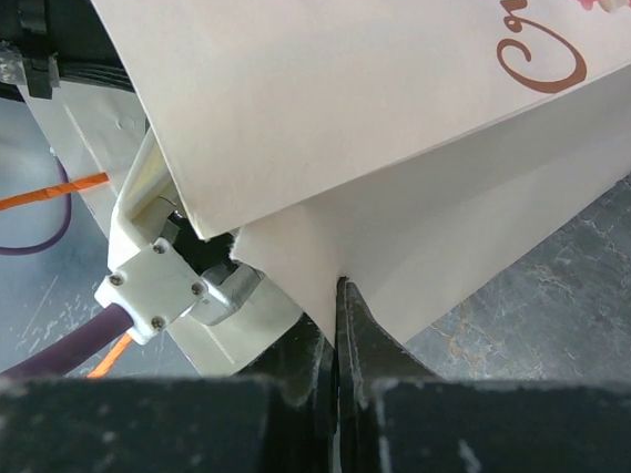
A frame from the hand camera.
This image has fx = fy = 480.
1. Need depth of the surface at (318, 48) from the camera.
The depth of the surface at (318, 48) is 12.2 cm.
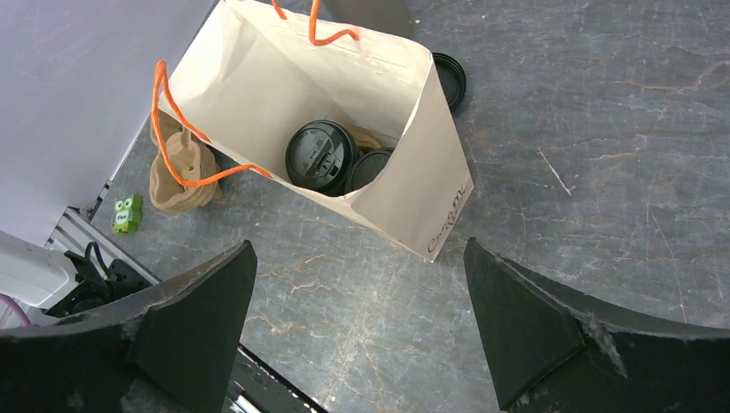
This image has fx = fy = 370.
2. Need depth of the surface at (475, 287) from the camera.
The depth of the surface at (475, 287) is 13.6 cm.
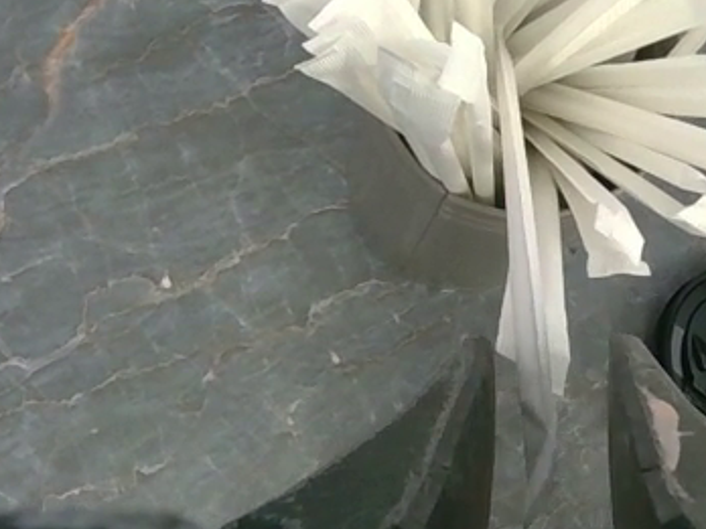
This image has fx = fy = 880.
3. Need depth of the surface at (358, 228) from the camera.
The depth of the surface at (358, 228) is 41.6 cm.
